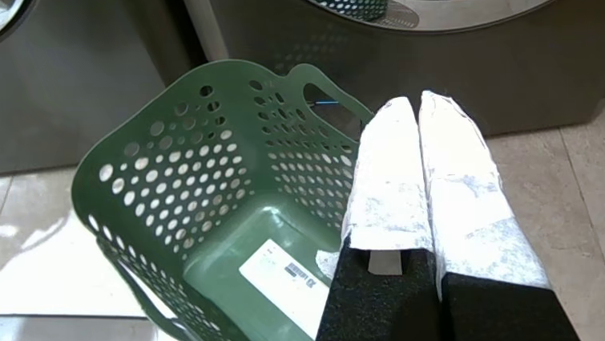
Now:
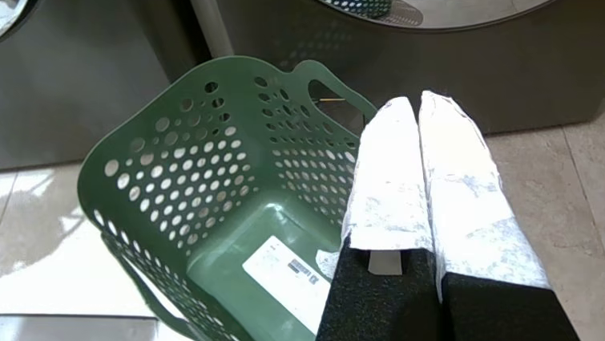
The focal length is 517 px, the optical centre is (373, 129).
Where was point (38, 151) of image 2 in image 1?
[32, 156]
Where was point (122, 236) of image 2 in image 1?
[117, 241]
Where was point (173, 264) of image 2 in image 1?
[169, 268]
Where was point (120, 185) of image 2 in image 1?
[115, 190]
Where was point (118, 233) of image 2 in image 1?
[114, 238]
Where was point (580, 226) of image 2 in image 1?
[578, 228]
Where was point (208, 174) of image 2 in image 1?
[204, 178]
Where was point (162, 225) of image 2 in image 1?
[157, 230]
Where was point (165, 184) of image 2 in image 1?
[160, 188]
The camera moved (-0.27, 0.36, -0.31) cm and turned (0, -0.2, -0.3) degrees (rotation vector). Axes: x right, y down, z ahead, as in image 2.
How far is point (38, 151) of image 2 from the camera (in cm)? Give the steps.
In image 1: (32, 156)
Lens distortion: small
With the camera's turn undone = (32, 156) rotated by (0, 0.2, 0.3) degrees = (34, 154)
Parallax in x = 34 - 38 = -4 px, too small to triangulate
Estimated depth ~ 84.7 cm
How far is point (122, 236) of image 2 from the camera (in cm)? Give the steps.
In image 1: (117, 241)
Lens distortion: small
With the camera's turn undone = (117, 241) rotated by (0, 0.2, 0.3) degrees = (119, 239)
Parallax in x = 119 - 122 = -3 px, too small to triangulate
Estimated depth ~ 62.4 cm
